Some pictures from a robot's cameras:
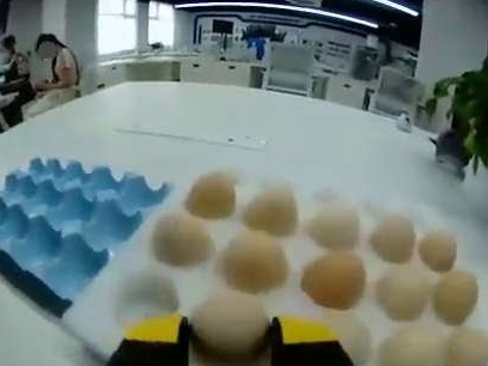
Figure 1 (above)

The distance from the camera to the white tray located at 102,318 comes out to 0.4 ft.
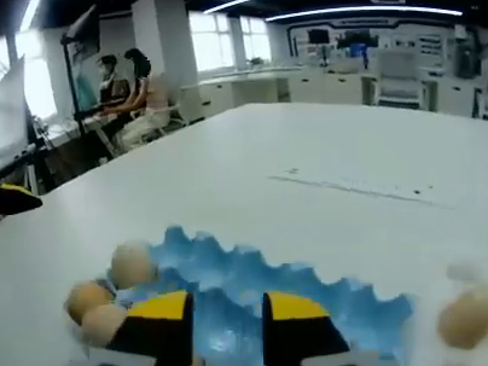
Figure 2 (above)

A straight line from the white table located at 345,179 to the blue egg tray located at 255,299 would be 0.9 ft long.
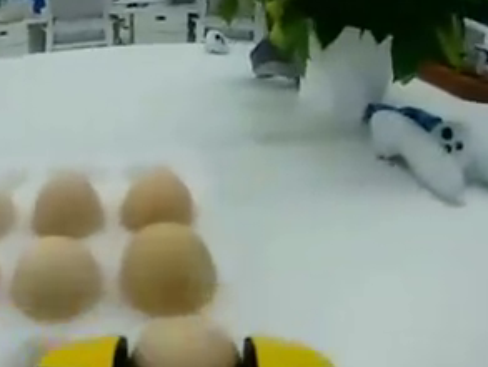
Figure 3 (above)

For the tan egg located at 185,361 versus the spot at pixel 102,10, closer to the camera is the tan egg located at 185,361.
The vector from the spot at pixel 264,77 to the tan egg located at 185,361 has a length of 1.9 ft.
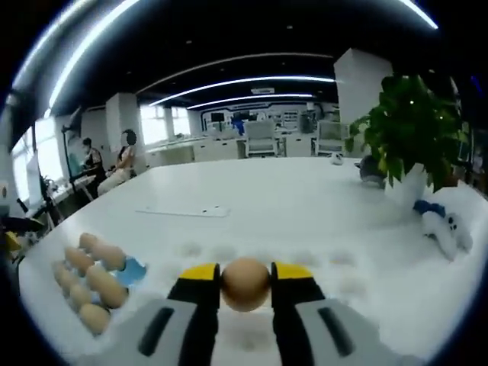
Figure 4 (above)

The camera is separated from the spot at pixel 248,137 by 7.7 ft.
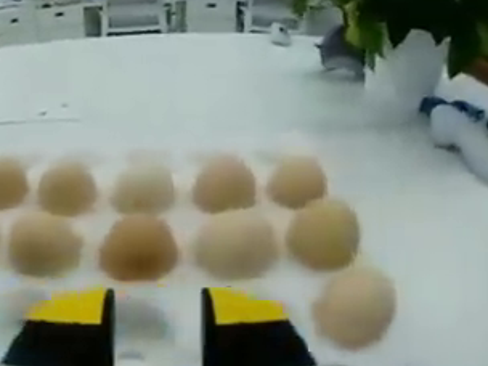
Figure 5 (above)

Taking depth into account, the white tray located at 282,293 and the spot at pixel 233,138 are 0.7 ft apart.
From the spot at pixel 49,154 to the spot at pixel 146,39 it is 2.1 ft.
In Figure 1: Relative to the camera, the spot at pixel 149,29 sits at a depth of 17.2 ft.
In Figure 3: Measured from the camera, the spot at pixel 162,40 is 7.6 ft away.
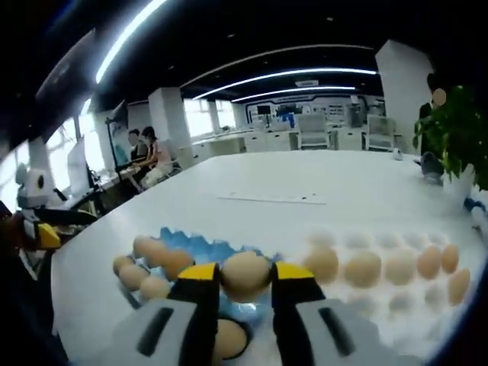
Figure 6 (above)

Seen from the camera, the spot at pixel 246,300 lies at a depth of 0.3 ft.
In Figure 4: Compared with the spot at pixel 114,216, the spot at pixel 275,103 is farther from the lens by 17.4 ft.
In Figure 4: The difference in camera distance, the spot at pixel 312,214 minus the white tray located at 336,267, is 0.5 ft.
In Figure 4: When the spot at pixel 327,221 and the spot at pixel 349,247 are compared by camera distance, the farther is the spot at pixel 327,221.
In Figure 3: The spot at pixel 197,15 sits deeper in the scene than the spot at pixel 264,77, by 5.9 ft.
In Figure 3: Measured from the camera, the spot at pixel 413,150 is 1.1 ft away.
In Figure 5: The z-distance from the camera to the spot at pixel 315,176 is 0.8 ft.
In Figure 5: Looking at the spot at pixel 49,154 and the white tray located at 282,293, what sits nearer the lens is the white tray located at 282,293.
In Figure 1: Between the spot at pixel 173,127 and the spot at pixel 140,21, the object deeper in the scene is the spot at pixel 140,21.
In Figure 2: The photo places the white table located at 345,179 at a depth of 1.2 ft.
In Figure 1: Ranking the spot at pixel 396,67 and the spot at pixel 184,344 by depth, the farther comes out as the spot at pixel 396,67.
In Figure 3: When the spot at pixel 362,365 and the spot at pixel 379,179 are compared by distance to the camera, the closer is the spot at pixel 362,365.
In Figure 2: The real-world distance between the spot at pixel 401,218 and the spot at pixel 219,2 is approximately 19.4 ft.
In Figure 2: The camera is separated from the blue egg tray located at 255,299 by 0.5 ft.
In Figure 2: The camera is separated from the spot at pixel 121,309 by 0.5 ft.
